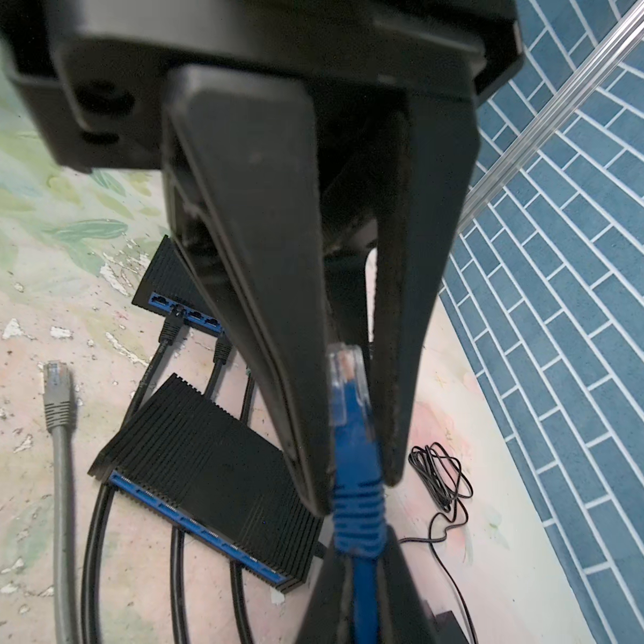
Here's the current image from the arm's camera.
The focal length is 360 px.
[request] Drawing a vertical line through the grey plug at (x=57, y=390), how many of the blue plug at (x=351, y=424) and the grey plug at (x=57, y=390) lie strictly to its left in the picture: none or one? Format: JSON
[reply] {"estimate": "none"}
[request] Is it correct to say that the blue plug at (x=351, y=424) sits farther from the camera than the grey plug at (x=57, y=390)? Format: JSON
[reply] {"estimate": "no"}
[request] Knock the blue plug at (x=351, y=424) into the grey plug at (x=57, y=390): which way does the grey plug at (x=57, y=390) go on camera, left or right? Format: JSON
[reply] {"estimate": "left"}
